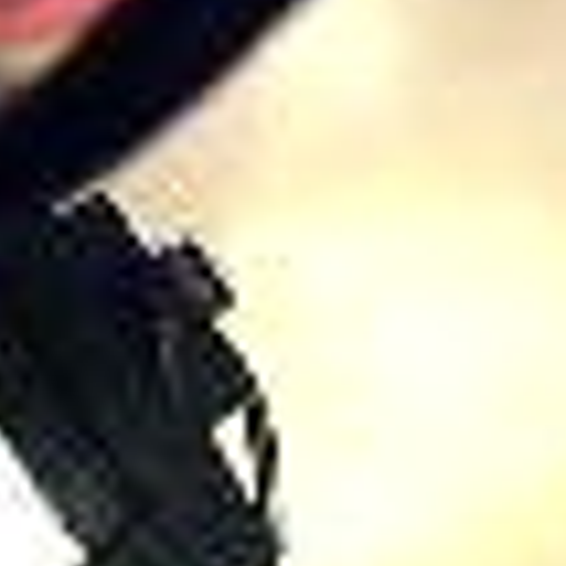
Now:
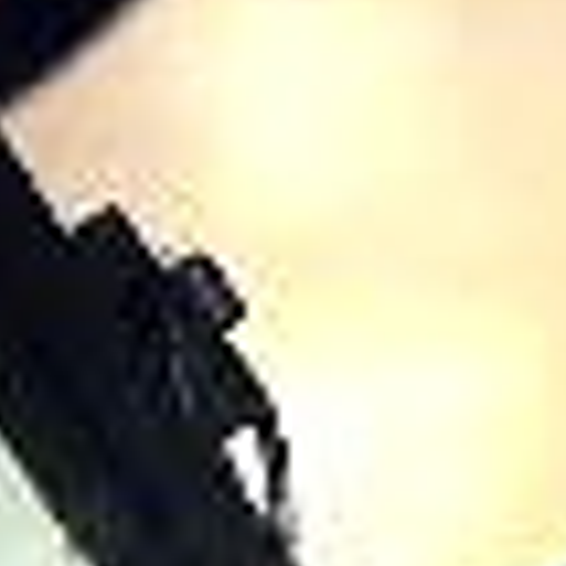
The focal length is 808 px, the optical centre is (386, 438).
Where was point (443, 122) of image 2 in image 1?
[499, 156]
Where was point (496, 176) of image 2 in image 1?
[557, 217]
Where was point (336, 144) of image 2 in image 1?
[374, 179]
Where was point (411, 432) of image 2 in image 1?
[444, 494]
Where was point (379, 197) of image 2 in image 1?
[421, 241]
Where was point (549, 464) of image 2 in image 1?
out of view
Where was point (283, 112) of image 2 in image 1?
[313, 141]
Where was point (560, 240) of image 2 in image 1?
out of view
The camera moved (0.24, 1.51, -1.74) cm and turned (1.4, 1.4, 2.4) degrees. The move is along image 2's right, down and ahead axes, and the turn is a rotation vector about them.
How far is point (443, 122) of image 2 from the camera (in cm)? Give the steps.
Match in image 1: (499, 156)
Lens distortion: too large to triangulate
Estimated depth ≈ 13.4 cm
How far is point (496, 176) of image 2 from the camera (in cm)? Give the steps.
Match in image 1: (557, 217)
Lens distortion: too large to triangulate
Estimated depth ≈ 14.3 cm
